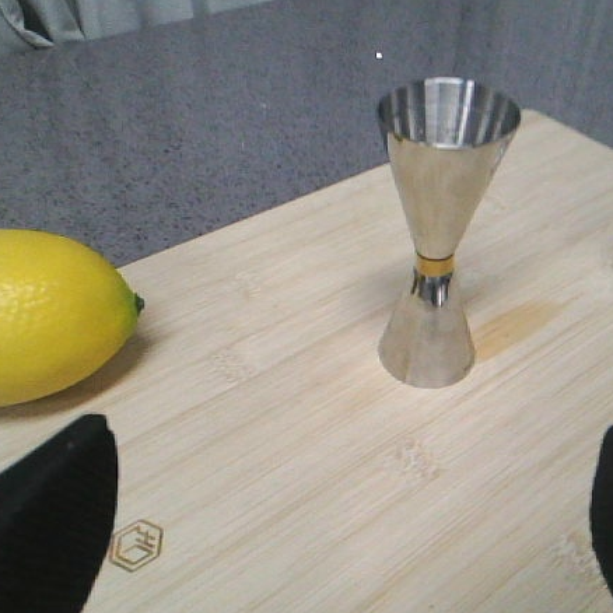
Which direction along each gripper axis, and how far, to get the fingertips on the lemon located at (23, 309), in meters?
Left by 0.113 meters, down by 0.024 meters, forward by 0.121 meters.
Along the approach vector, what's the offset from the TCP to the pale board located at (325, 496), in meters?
0.104 meters.
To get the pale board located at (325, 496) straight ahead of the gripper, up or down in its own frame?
Down.
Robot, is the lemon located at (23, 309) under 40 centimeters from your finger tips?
Yes.
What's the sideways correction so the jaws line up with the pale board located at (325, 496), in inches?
Left by 0.4 inches.
